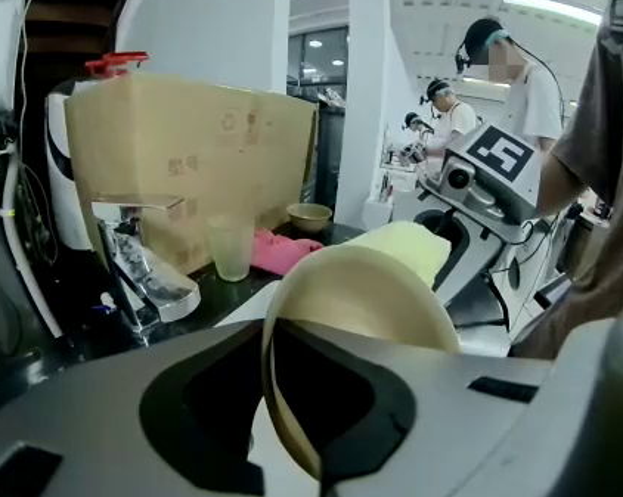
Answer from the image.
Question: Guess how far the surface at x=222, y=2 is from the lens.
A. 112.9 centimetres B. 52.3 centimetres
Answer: B.

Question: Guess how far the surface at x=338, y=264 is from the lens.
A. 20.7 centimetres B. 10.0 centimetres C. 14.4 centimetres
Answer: C.

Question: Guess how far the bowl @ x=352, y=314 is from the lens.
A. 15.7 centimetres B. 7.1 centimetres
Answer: A.

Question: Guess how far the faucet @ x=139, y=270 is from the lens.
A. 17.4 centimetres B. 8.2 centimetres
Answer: A.

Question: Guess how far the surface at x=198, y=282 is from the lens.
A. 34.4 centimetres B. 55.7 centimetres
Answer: A.

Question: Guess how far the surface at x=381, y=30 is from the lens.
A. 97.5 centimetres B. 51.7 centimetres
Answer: A.

